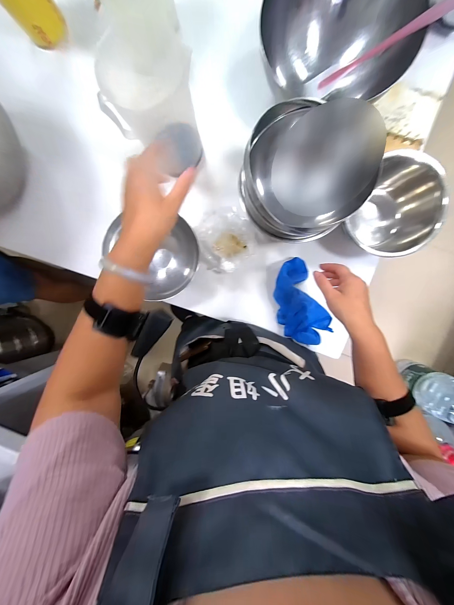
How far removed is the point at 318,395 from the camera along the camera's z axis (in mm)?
240

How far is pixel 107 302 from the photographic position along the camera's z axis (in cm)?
24.7

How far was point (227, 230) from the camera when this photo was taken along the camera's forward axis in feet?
1.494

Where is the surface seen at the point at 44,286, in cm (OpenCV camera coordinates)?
(-84.5, -7.5, 95.2)

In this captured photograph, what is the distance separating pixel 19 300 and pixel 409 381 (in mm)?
1981

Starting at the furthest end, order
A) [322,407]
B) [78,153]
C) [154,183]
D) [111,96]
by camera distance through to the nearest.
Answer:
[78,153] → [111,96] → [154,183] → [322,407]

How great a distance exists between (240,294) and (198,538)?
0.428m

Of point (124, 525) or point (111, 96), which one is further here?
point (111, 96)

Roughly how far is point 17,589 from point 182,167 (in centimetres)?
63.5

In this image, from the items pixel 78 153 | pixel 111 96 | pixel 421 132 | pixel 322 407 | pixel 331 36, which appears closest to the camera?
pixel 322 407

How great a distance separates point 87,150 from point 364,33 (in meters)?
0.665

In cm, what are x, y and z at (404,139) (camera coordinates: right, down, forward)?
(39.4, -36.3, 45.6)

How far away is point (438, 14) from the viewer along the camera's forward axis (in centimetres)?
32.6

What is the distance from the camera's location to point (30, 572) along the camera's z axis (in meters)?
0.129

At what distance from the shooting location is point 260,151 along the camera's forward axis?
32.3cm

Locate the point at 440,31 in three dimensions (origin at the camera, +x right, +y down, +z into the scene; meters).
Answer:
(0.478, -0.608, 0.460)

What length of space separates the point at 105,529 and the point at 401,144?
780 mm

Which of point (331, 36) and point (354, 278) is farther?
point (331, 36)

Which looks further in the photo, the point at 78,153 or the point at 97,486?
the point at 78,153

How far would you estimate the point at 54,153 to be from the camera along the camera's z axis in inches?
20.53

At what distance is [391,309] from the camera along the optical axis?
1.720m

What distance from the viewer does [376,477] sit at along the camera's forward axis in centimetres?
17.2

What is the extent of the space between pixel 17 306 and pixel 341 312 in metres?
1.782
